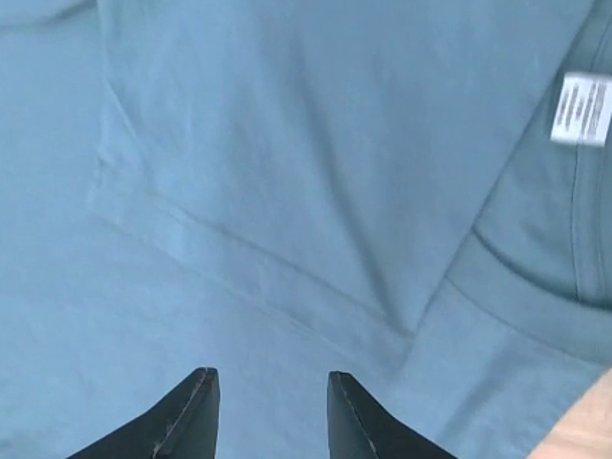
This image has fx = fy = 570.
Input: Tell me which way, left or right, the TCP should go for the collar label.
Output: right
Input: What's the remaining forward stroke to the collar label in millimeters?
Output: 131
